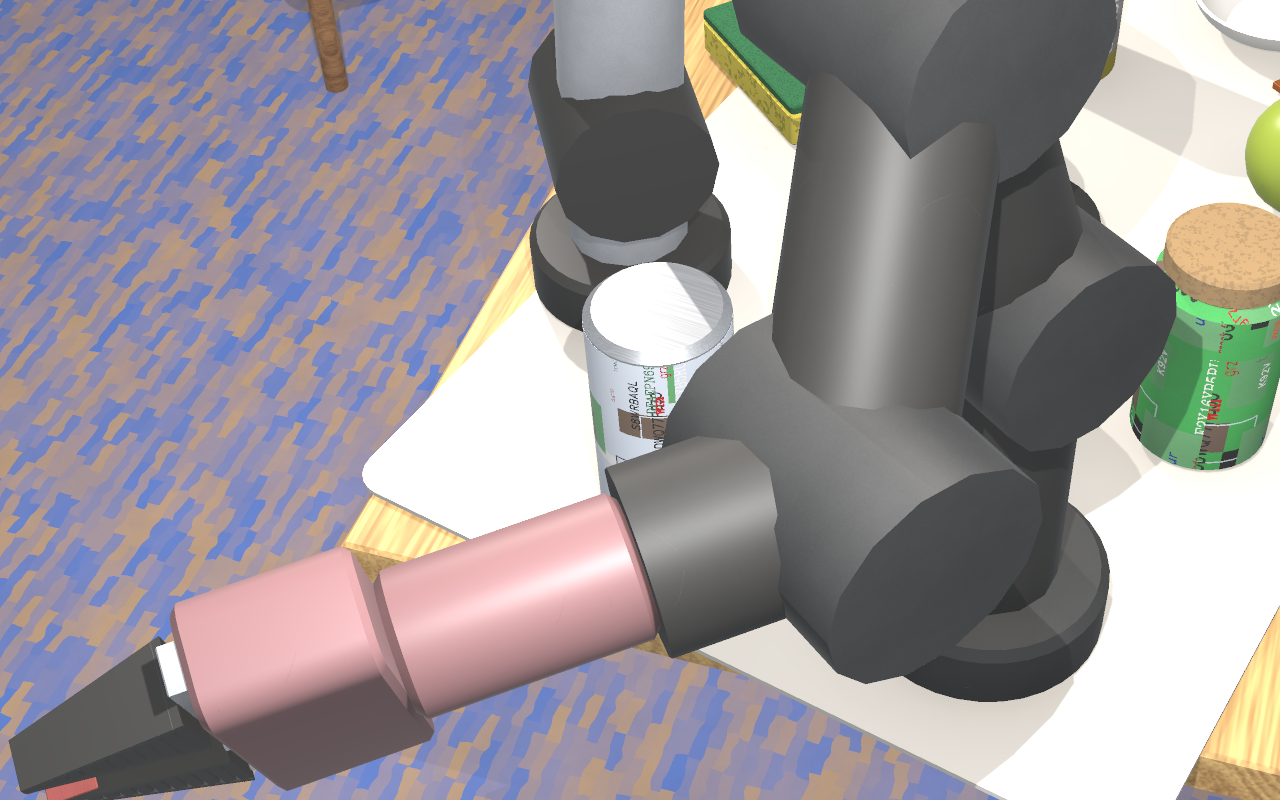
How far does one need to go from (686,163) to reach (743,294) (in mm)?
110

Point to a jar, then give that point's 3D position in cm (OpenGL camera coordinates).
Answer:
(1215, 340), at (25.4, 2.6, -85.3)

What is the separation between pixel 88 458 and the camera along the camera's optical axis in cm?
193.9

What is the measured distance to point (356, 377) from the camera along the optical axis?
1.998 m

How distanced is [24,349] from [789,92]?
121.7 centimetres

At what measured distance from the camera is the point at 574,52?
2.984 ft

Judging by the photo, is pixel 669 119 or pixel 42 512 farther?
pixel 42 512

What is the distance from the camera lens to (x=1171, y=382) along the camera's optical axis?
88.3 centimetres

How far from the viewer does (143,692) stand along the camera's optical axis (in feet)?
1.817

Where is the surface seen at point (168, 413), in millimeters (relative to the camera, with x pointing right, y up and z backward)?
(-482, -14, -1977)

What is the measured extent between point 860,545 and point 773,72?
23.82 inches

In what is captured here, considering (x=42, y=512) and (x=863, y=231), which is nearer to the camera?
(x=863, y=231)

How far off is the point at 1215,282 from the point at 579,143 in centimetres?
29.7

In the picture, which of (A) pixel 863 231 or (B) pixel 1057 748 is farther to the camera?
(B) pixel 1057 748

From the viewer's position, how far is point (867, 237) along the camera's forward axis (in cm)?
58.0

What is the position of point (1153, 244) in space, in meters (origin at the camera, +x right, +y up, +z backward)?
(0.274, 0.083, -1.033)

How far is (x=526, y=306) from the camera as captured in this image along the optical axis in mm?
1027

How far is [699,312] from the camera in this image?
837mm
